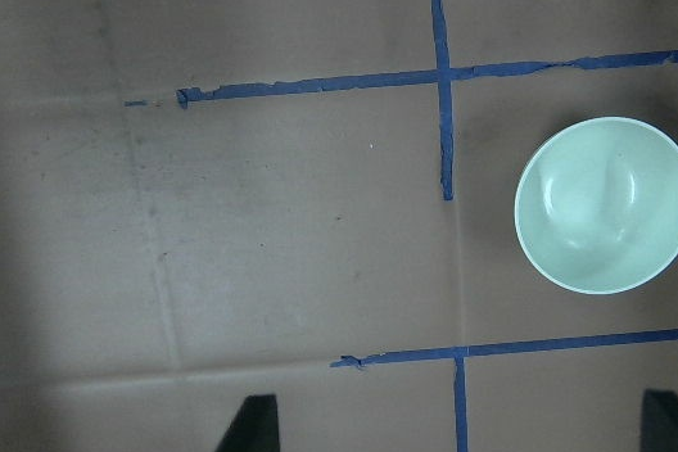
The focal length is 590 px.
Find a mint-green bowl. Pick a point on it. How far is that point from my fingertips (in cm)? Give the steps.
Where the fingertips would meet: at (457, 410), depth ~ 16.0 cm
Mint-green bowl: at (605, 197), depth ~ 49.0 cm
Ahead = object depth - fingertip depth = 49.0 - 16.0 = 33.0 cm
Right of the fingertips ~ 14.4 cm
Down from the fingertips ~ -5.2 cm
Total distance = sqrt(ahead**2 + right**2 + down**2) = sqrt(33.0**2 + 14.4**2 + (-5.2)**2) = 36.4 cm
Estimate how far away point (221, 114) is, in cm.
46.8
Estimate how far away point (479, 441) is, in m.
0.54
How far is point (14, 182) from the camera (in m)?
0.48
